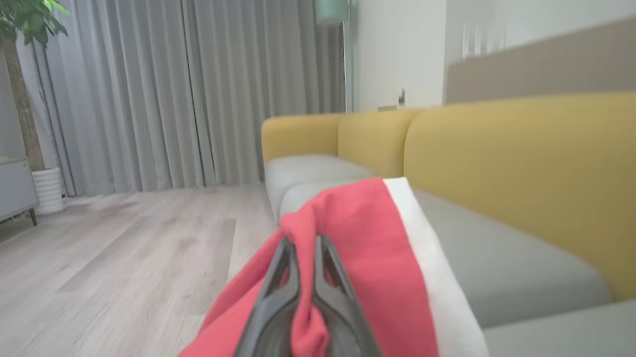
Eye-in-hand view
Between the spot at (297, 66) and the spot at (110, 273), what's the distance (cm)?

269.9 cm

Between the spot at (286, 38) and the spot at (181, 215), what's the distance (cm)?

208.7 cm

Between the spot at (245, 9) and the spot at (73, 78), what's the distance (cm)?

175.8 cm

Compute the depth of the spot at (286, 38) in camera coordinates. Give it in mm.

3495 mm

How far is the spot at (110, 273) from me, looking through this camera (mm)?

1482 mm

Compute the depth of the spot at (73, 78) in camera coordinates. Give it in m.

3.143 m

